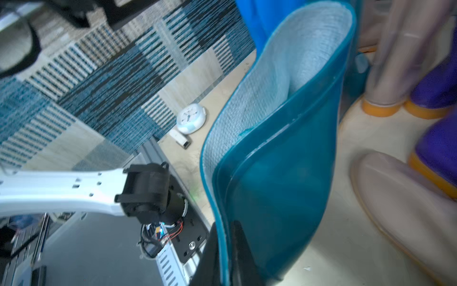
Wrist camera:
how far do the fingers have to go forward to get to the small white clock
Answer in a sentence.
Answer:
Depth-wise, along the approach, the small white clock lies in front of the fingers by 42.3 centimetres.
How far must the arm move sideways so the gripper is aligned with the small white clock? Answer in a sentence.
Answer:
The lateral move that lines the hand up with the small white clock is 11.4 centimetres to the left.
